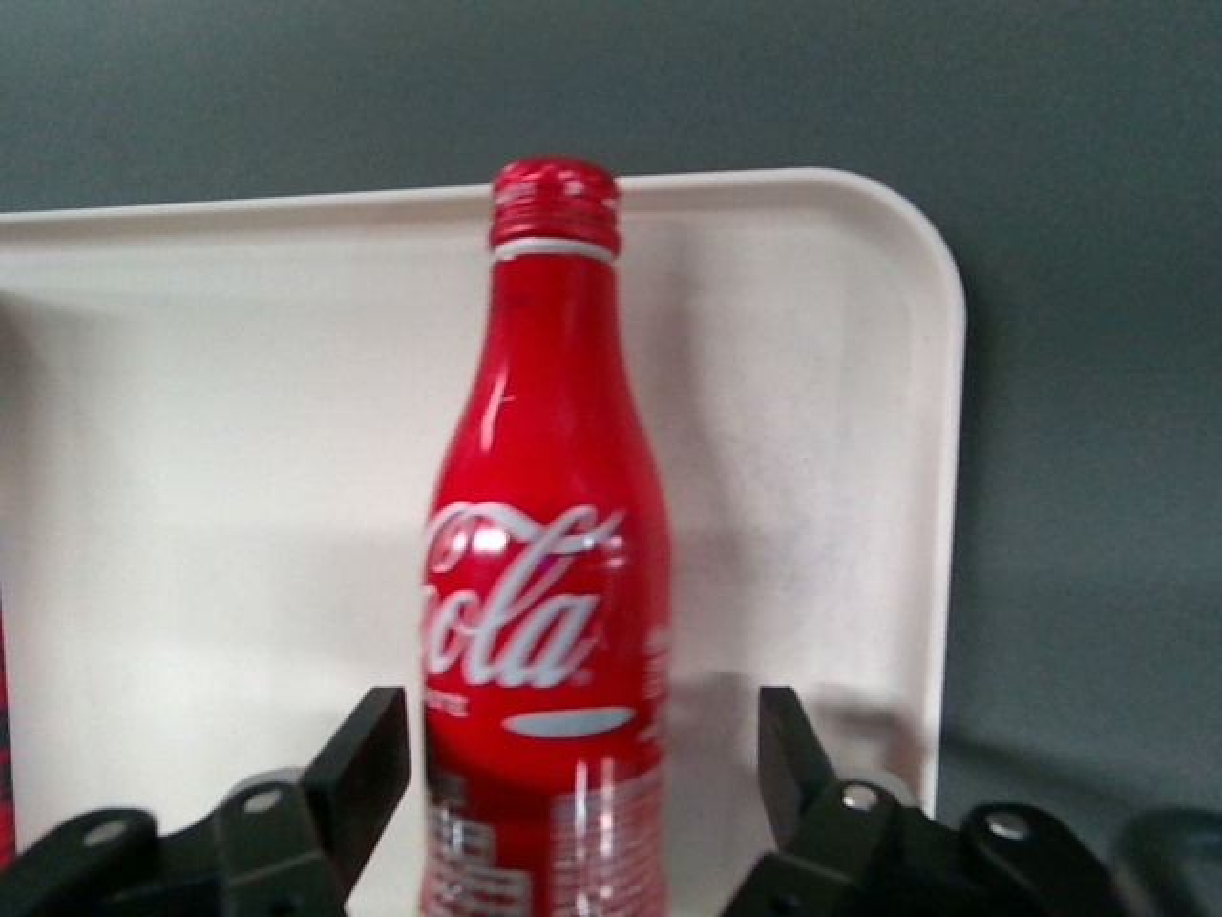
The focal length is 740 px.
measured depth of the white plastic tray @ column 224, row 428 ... 22.2 cm
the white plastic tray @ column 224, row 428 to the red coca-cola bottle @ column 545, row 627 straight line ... 14.7 cm
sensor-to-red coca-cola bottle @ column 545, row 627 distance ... 13.0 cm
